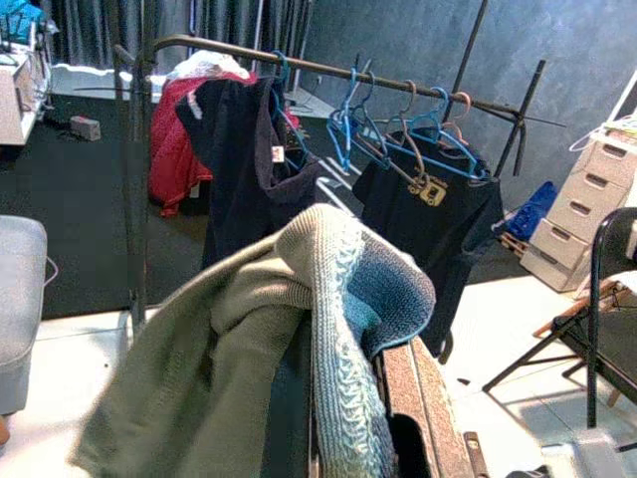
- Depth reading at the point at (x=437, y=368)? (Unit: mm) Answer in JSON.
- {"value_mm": 77}
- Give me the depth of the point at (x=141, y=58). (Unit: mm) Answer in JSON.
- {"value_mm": 691}
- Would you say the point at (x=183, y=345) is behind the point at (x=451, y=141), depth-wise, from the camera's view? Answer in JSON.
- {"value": false}
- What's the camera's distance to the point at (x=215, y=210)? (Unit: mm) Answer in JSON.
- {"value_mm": 860}
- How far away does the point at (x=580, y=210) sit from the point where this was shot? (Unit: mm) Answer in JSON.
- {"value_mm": 1669}
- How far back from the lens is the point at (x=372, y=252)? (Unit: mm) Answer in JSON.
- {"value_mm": 81}
